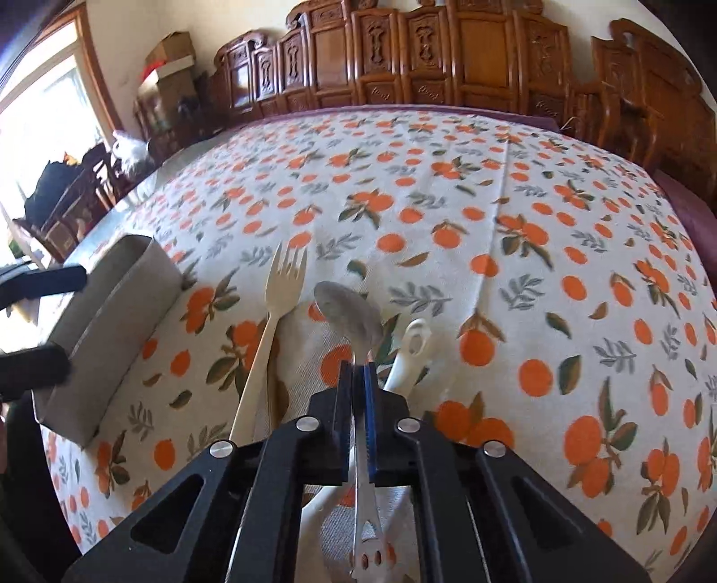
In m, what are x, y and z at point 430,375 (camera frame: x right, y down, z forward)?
(0.037, 0.037, 0.134)

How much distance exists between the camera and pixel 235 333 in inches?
6.87

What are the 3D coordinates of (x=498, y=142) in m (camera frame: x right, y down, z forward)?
(0.202, -0.228, 0.306)

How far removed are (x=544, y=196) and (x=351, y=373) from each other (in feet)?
0.827

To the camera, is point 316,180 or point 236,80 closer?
point 316,180

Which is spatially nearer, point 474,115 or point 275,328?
point 275,328

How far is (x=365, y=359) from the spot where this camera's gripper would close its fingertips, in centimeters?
1.1

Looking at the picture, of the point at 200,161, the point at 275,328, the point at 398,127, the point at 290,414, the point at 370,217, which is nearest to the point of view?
the point at 290,414

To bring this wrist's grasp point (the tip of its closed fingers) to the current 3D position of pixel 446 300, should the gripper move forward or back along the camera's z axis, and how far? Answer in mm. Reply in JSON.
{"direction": "forward", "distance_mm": 32}

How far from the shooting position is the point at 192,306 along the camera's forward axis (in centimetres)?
20.1

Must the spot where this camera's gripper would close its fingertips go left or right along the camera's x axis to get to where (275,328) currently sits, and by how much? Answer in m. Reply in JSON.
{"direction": "left", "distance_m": 0.053}

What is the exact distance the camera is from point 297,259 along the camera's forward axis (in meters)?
0.208

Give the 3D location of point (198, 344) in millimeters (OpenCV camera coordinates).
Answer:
(-114, 30, 175)

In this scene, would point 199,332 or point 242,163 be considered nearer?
point 199,332

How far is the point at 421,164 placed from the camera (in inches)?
11.01

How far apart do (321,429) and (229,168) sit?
1.622ft

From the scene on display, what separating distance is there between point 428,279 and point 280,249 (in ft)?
0.403

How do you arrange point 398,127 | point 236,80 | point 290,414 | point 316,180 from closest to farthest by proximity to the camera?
point 290,414 → point 316,180 → point 398,127 → point 236,80

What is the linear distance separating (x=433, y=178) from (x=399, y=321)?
176 millimetres

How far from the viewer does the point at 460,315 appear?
0.500 ft

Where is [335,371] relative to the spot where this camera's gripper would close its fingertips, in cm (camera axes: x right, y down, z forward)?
(-1.3, 0.1, 1.6)

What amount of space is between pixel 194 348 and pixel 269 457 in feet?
0.474

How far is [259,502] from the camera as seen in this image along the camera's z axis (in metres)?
0.048

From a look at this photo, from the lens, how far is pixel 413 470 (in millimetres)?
66

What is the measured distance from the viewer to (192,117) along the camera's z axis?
50.45 inches

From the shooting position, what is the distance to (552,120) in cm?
64.8

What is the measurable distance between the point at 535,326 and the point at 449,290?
0.059 m
